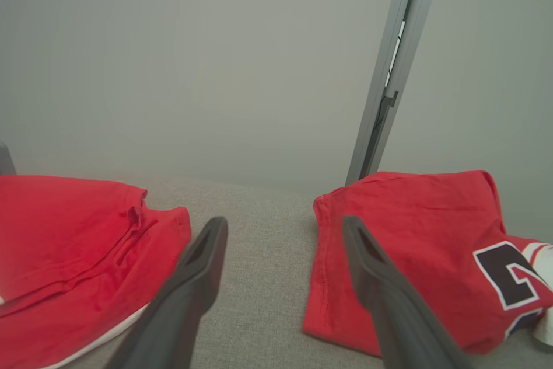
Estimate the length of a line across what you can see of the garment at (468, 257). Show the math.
Actual span ≈ 13.9 cm
Edge pixels: (467, 172), (471, 351)
Span in pixels = √((471 - 467)² + (351 - 172)²) = 179 px
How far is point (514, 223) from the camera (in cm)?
73.8
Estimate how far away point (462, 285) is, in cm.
19.2
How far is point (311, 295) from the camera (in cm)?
24.0
